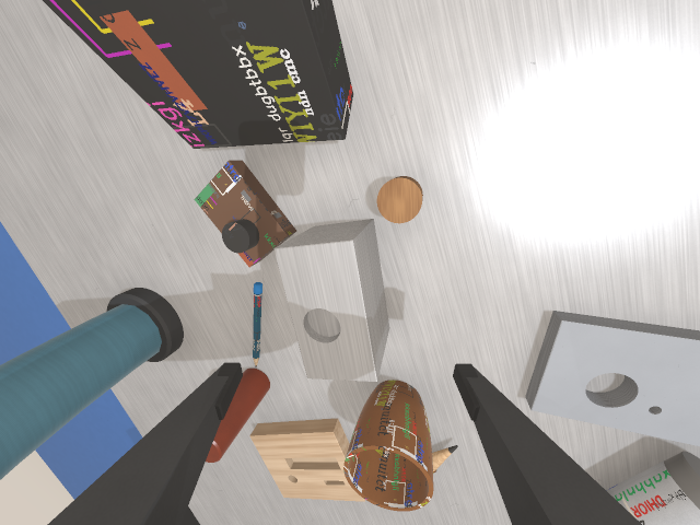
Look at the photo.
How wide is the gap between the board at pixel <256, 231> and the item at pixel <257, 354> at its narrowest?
0.9 in

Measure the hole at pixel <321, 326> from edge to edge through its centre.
1.0 in

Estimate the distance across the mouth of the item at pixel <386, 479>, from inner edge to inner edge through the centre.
2.4 in

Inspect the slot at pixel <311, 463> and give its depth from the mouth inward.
0.3 in

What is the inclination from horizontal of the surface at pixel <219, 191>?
0°

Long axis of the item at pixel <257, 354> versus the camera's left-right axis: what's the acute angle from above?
81°

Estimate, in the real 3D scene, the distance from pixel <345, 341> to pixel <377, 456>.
5.6 in

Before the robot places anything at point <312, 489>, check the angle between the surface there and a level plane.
0°

